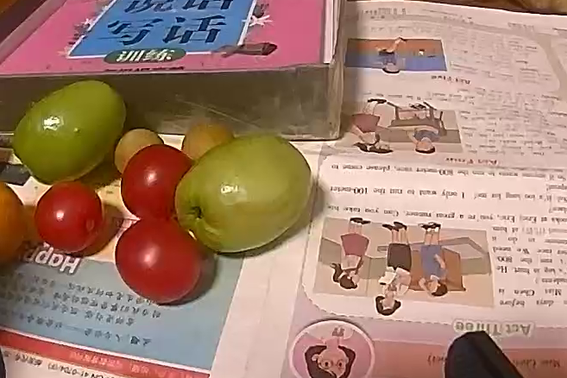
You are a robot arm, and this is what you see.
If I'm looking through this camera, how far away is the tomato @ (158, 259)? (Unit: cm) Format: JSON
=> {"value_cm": 18}
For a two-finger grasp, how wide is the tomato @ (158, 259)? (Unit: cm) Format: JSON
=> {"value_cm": 3}
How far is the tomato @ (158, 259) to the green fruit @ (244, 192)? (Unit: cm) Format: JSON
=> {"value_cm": 4}
